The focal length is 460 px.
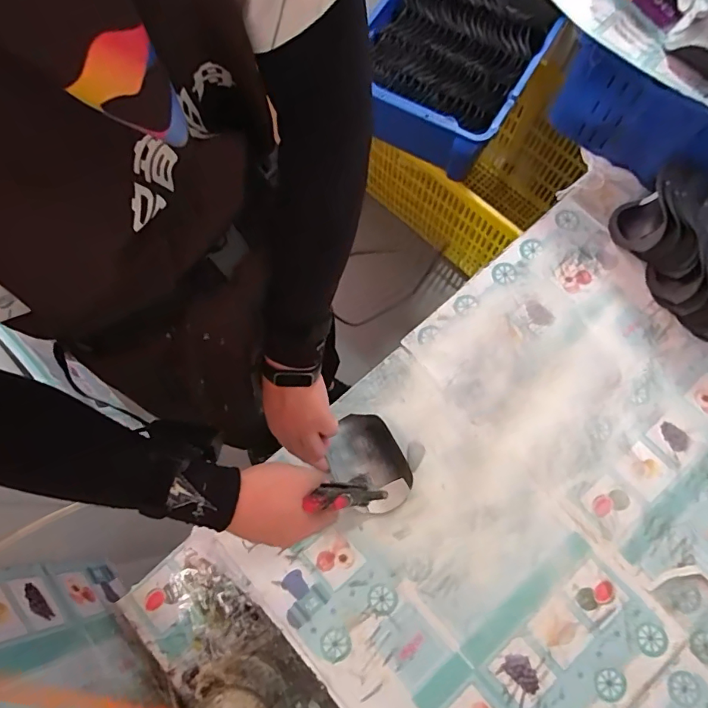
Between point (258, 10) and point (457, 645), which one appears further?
point (457, 645)

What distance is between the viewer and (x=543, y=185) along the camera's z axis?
167.4cm

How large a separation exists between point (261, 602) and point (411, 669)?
0.697 feet

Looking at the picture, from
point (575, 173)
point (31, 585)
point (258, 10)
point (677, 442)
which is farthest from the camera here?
point (575, 173)

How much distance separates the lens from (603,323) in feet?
2.51

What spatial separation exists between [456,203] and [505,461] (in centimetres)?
92.5

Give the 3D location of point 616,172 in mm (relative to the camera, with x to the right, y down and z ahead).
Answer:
(441, -303, 862)

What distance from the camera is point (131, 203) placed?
0.29m

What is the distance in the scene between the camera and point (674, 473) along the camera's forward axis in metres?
0.68

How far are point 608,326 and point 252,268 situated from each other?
588 mm

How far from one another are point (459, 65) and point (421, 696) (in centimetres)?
135.7

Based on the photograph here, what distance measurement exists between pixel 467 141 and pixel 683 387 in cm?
75.2

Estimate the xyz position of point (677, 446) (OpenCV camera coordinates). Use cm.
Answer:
(46.1, 13.7, 69.6)

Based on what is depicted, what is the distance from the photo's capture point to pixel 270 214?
0.46 metres

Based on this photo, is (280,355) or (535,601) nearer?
(280,355)

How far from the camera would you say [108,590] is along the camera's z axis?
2.025ft

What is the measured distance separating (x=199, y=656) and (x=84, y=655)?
140mm

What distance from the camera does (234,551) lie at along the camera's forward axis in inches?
23.93

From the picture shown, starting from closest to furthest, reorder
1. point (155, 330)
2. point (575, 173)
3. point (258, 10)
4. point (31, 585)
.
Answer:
point (258, 10), point (155, 330), point (31, 585), point (575, 173)

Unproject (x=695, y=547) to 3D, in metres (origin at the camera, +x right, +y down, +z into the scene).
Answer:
(0.460, 0.266, 0.647)

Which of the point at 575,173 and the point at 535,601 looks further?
the point at 575,173

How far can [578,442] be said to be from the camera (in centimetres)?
68.6

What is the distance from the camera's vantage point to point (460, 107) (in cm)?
120.8
